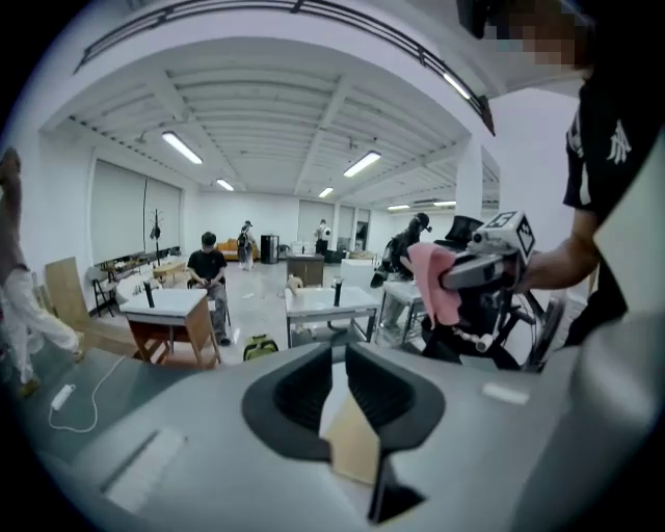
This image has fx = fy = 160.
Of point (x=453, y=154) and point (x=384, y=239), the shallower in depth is point (x=453, y=154).
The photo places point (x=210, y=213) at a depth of 4.69 m.
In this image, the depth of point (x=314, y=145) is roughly 2.30 m.
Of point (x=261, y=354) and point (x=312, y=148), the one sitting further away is point (x=312, y=148).
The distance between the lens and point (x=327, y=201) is 5.57 m.
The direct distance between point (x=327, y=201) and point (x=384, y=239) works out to 2.53 m.
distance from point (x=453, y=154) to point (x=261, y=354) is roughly 3.63 m
